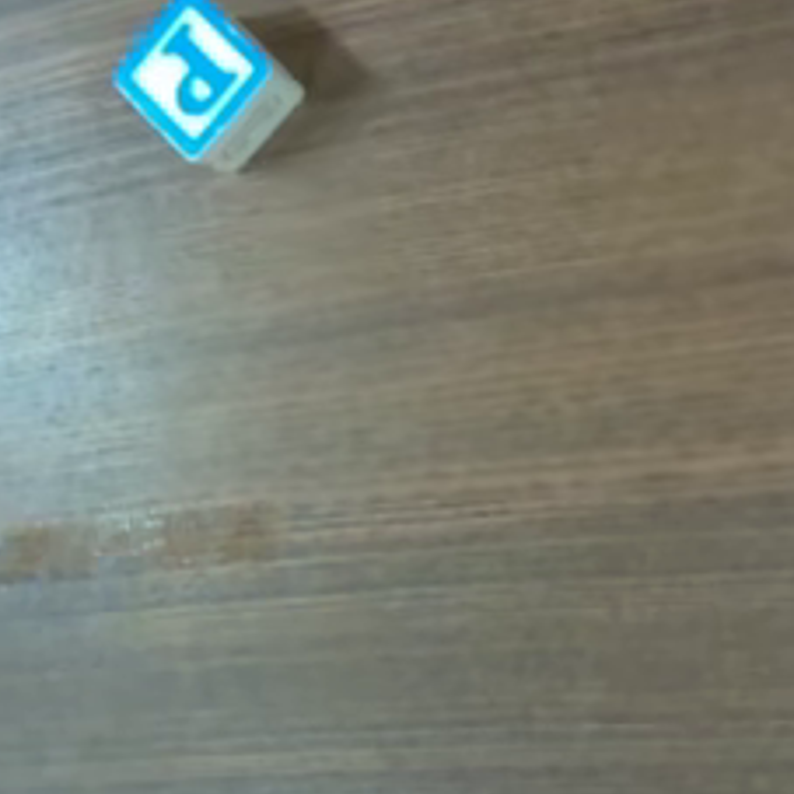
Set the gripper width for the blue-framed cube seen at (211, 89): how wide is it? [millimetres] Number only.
37
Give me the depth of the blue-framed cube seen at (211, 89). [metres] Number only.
0.267
